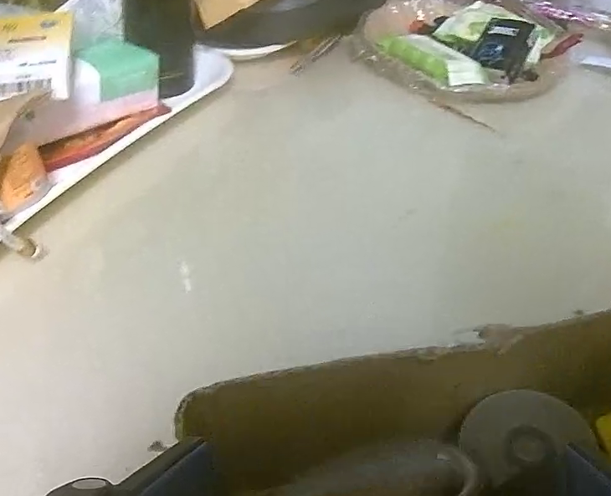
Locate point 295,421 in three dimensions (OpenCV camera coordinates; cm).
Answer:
(-0.5, 6.4, 22.5)

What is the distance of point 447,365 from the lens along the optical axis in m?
0.23

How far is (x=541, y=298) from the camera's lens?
0.36 metres

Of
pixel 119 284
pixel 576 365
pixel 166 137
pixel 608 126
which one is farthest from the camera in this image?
pixel 608 126

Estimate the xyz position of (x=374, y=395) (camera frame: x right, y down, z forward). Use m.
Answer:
(0.026, 0.055, 0.229)

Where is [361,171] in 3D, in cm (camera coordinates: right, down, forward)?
(4.1, -5.8, 46.3)

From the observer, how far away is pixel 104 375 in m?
0.31

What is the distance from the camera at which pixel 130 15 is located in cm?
49.9

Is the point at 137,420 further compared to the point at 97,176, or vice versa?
the point at 97,176

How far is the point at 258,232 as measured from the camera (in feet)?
1.32

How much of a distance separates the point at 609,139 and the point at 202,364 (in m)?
0.43

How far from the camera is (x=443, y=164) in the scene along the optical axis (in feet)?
1.56

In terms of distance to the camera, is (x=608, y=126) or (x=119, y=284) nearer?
(x=119, y=284)

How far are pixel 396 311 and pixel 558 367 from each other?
0.380 ft

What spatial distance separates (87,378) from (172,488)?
0.684 ft

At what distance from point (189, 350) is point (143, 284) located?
6.1 centimetres

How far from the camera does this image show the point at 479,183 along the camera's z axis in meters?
0.45

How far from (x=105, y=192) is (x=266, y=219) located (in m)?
0.12

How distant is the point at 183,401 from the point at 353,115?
378mm

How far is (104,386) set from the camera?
0.30 metres

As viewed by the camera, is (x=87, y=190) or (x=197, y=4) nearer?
(x=87, y=190)

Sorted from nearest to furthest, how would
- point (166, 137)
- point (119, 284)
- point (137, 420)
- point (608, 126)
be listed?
point (137, 420), point (119, 284), point (166, 137), point (608, 126)

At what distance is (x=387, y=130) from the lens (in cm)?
51.2
